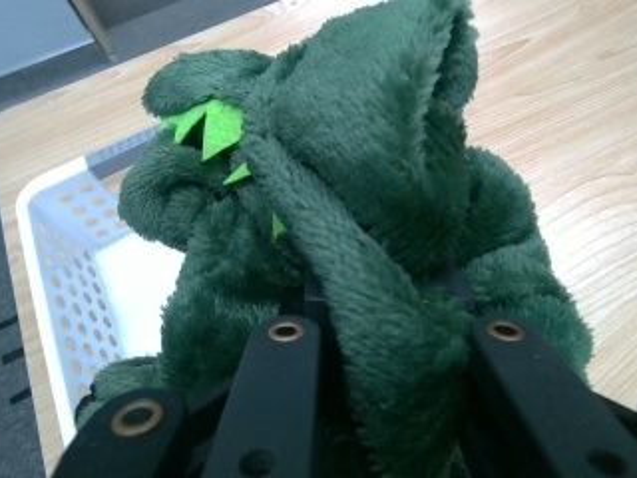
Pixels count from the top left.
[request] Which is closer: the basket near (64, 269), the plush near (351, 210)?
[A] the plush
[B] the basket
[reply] [A]
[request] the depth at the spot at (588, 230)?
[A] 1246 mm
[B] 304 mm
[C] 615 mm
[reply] [B]
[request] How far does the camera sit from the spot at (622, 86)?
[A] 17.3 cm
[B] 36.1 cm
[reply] [B]
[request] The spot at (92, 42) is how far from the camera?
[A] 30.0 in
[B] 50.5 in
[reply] [B]
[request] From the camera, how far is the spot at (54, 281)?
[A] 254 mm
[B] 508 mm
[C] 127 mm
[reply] [A]
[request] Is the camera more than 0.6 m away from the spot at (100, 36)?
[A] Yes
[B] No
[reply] [A]
